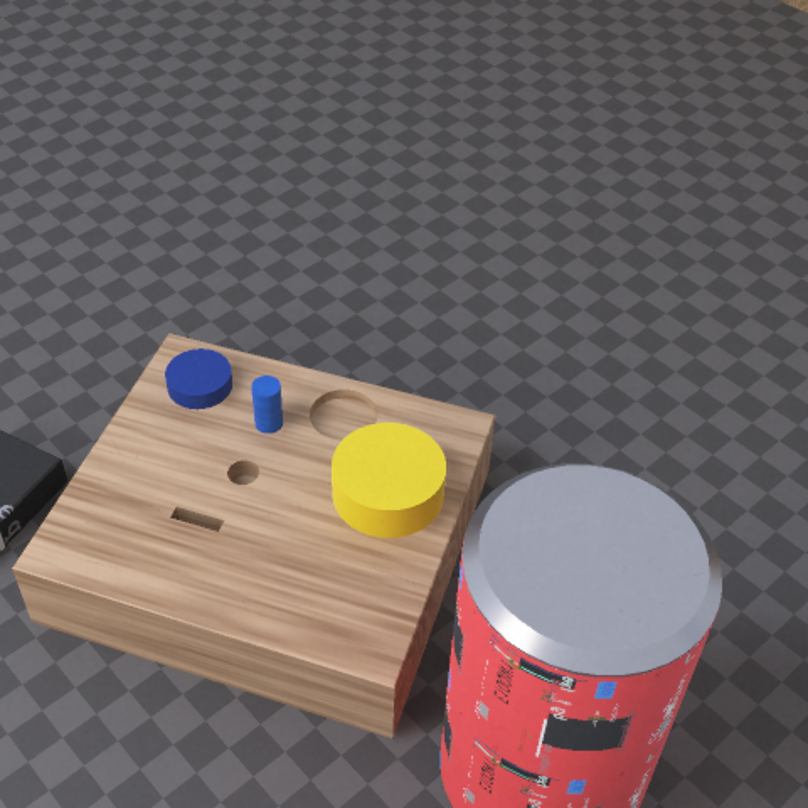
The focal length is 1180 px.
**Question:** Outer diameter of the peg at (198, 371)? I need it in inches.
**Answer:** 1 inch.

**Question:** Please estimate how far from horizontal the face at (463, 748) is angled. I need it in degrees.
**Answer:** 90°.

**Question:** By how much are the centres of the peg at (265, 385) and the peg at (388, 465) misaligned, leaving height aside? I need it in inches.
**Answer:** 2 inches.

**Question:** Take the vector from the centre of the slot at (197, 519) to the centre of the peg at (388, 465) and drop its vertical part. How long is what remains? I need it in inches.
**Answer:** 3 inches.

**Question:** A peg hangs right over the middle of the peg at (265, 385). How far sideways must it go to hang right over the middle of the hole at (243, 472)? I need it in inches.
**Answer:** 1 inch.

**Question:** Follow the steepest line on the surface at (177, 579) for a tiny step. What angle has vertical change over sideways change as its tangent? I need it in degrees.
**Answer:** 0°.

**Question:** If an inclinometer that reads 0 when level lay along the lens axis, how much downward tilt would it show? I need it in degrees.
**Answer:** 47°.

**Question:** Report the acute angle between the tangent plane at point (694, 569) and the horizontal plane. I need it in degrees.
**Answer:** 0°.

